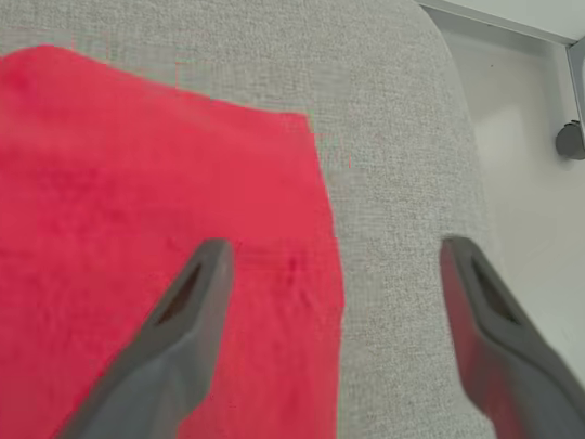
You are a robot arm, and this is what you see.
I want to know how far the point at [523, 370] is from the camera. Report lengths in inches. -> The depth is 3.0 inches.
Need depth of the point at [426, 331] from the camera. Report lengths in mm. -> Roughly 293 millimetres from the viewpoint.
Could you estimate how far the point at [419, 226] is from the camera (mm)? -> Somewhere near 312 millimetres.
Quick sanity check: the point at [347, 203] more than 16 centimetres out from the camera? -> Yep.
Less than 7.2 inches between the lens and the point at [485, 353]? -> Yep.
